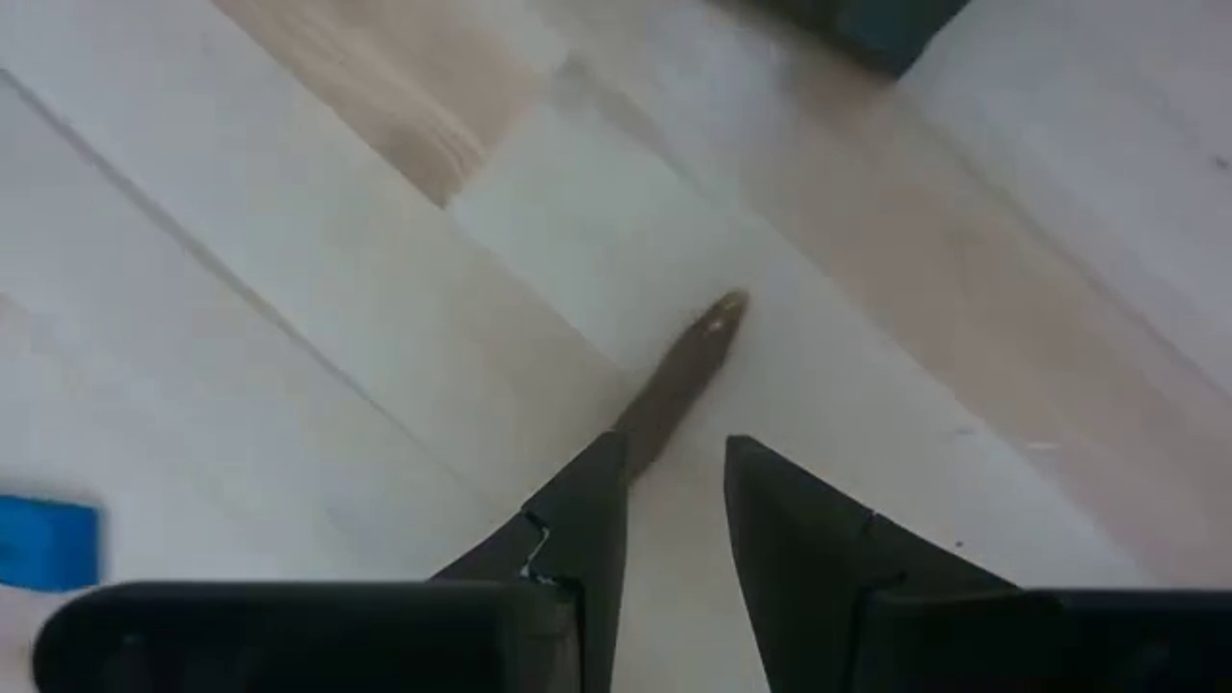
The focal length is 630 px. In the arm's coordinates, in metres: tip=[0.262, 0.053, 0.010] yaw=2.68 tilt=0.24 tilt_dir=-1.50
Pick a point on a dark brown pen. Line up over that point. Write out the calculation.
Dark brown pen: pixel (678, 382)
Where the gripper would land: (681, 419)
Offset right in the image ≈ 0.000 m
Offset up in the image ≈ 0.008 m
Image right, in the arm's axes = (cos(yaw), sin(yaw)) = (cos(2.68), sin(2.68)) = (-0.895, 0.445)
Image up, in the arm's axes = (-sin(yaw), cos(yaw)) = (-0.445, -0.895)
Move = offset right × image right + offset up × image up = 0.000 × (-0.895, 0.445) + 0.008 × (-0.445, -0.895) = (-0.004, -0.007) m
New position = tip + move = (0.262, 0.053) + (-0.004, -0.007) = (0.258, 0.046) m
Distance to move = √((-0.004)² + (-0.007)²) = 0.008 m
Lined up to begin with (within 0.02 m)? 0.008 < 0.02, so yes
